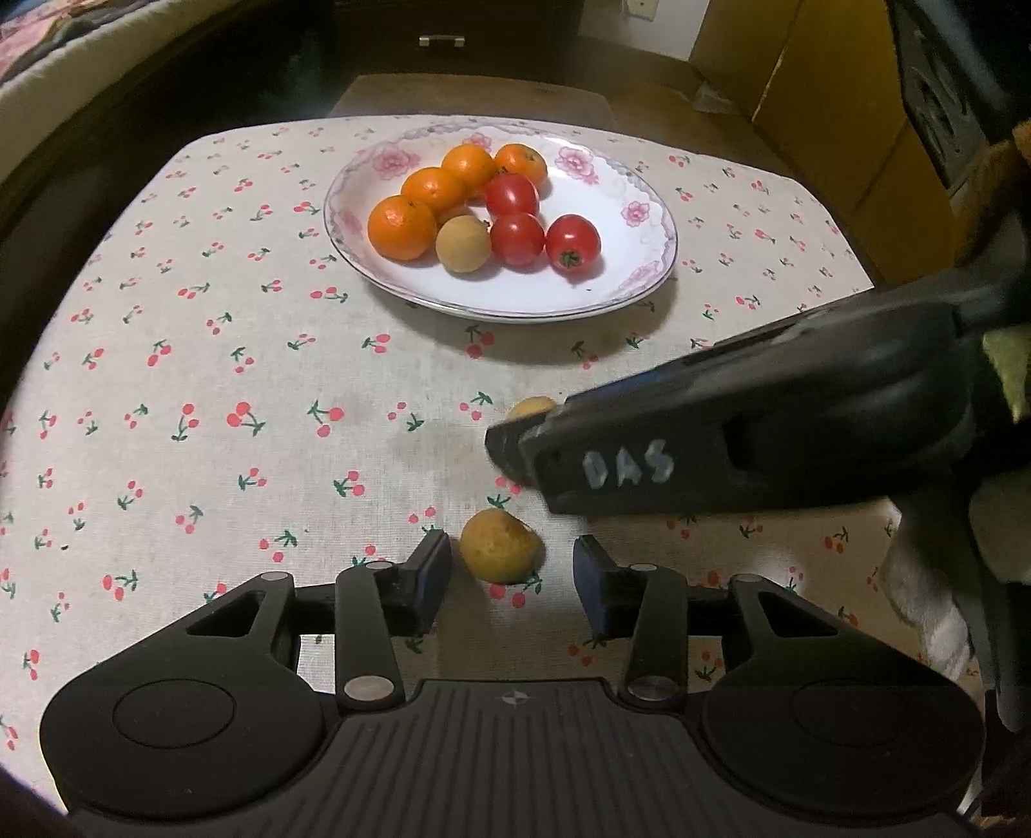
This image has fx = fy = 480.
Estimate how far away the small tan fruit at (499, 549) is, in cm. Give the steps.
Actual span ≈ 2.5 cm
Opposite edges: (479, 579), (521, 520)
Span in the image = √((521 - 479)² + (579 - 520)²) = 72 px
Distance = focal length × actual span / span in the image = 480 × 2.5 / 72 = 16.7 cm
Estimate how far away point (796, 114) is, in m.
0.731
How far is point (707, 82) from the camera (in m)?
1.018
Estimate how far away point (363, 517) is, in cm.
17.4
